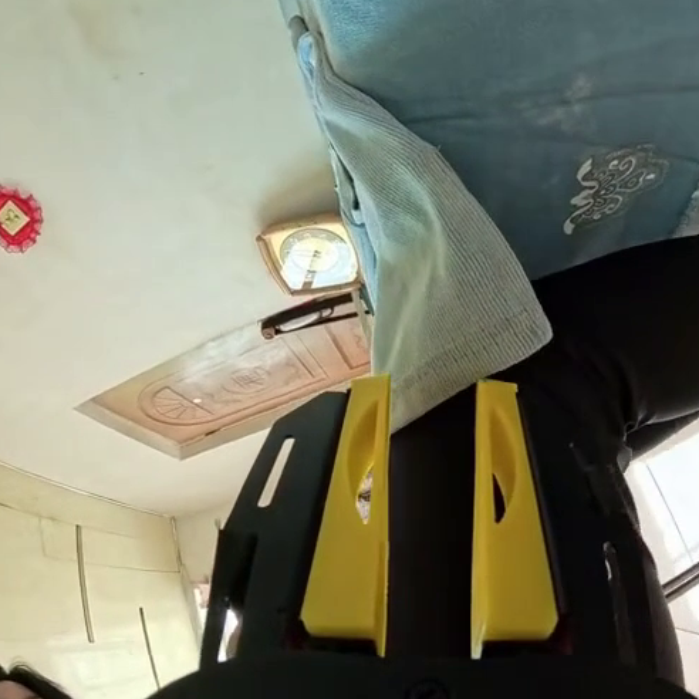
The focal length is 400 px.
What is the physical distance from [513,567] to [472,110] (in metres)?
0.235

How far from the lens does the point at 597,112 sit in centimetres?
20.1

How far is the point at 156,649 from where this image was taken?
2861mm

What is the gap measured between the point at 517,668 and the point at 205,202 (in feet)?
5.091

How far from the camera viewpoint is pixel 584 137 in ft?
0.719

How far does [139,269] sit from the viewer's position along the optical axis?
1.529 m

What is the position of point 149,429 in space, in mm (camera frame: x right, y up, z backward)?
(-1475, -543, -2731)

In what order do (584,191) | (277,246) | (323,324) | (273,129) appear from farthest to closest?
(323,324)
(277,246)
(273,129)
(584,191)

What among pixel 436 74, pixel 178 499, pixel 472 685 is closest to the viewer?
pixel 472 685

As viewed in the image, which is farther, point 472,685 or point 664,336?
point 664,336

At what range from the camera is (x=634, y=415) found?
196mm

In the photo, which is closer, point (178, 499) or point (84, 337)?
point (84, 337)

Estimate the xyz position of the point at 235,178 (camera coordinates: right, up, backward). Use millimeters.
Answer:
(-411, 592, -1324)

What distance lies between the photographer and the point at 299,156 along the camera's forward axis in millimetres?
1306

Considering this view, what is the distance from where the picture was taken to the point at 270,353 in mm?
2357

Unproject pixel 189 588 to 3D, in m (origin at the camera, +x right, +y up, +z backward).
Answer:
(-1.794, -2.429, -3.619)

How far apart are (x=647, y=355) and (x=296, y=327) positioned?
1.930 m

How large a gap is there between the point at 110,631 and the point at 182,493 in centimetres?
146.6

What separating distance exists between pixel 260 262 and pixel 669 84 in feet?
5.308

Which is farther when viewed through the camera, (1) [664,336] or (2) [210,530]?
(2) [210,530]

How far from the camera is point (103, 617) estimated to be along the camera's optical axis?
2539 mm

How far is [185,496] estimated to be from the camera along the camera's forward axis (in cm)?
369.5

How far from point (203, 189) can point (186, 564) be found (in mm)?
3889
